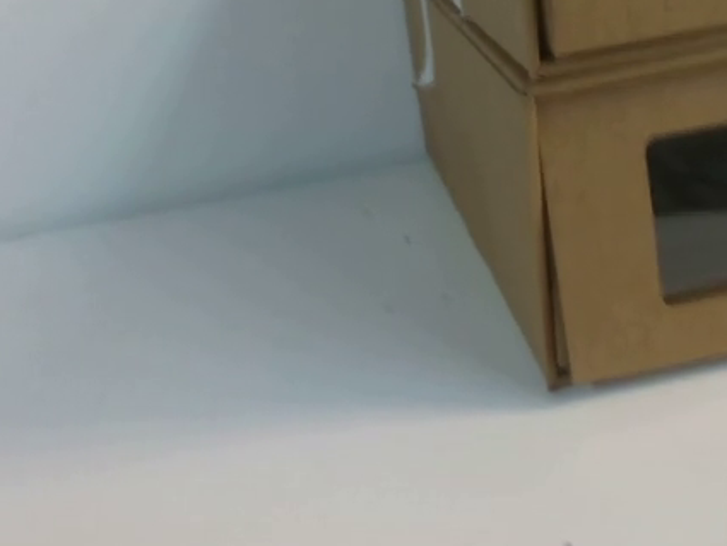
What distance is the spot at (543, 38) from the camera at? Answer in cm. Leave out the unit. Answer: 41.3
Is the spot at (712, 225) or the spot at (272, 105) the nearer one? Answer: spot at (712, 225)
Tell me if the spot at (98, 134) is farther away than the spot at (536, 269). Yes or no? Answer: yes
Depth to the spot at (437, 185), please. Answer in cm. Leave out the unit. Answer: 75.7
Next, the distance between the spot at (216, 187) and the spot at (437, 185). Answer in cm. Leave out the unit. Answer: 16.8
